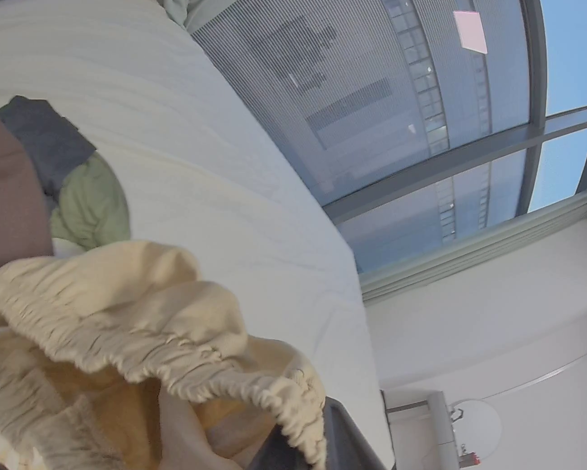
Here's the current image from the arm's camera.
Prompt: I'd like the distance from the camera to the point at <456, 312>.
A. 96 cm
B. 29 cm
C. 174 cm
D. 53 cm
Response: C

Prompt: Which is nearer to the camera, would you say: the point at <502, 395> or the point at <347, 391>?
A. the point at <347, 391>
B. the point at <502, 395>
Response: A

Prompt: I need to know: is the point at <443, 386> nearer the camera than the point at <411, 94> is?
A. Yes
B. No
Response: B

